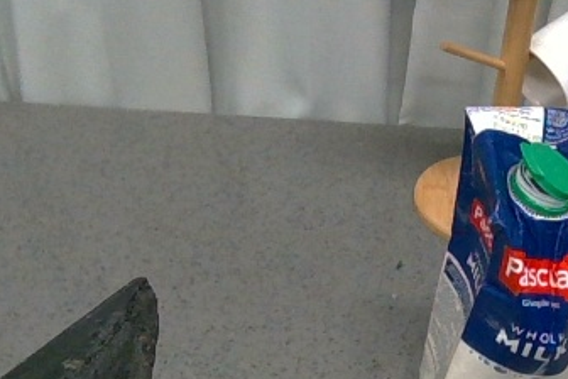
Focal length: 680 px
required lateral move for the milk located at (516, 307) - Right.
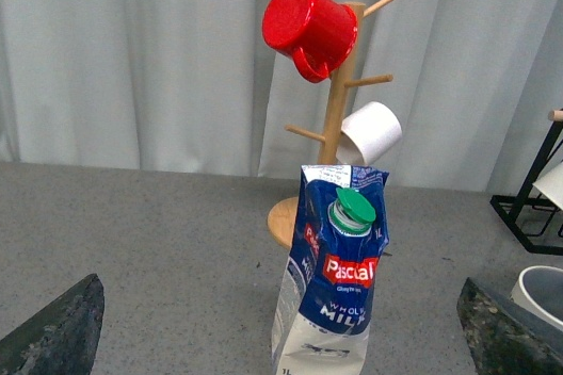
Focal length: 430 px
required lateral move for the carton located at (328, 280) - Right.
